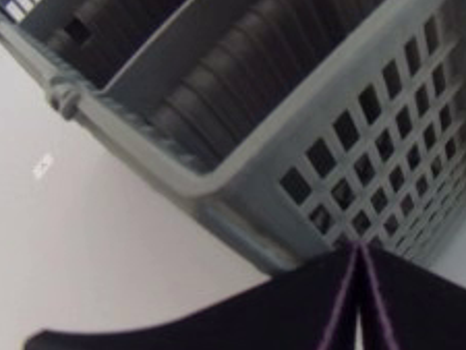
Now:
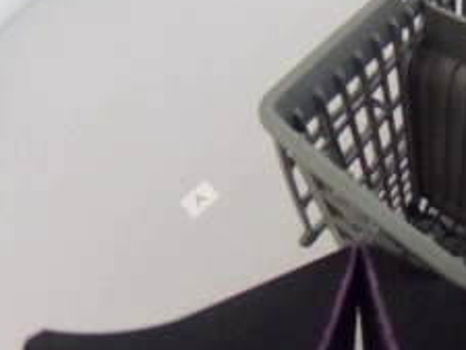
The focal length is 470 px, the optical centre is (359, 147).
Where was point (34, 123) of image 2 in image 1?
out of view
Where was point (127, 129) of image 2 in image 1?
[16, 124]
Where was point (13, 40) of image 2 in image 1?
out of view
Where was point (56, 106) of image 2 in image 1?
out of view
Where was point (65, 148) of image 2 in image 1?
out of view
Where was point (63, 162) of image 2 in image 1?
out of view
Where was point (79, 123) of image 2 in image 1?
out of view
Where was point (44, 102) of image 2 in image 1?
out of view
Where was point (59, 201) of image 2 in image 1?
out of view
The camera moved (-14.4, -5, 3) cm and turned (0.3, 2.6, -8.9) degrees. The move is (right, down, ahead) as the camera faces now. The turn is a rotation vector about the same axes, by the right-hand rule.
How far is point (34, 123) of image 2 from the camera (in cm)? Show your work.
In image 1: out of view, so can't triangulate
Estimated depth ≈ 28.9 cm
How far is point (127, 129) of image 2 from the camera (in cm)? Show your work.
In image 1: (16, 124)
Lens distortion: too large to triangulate
Estimated depth ≈ 26.8 cm
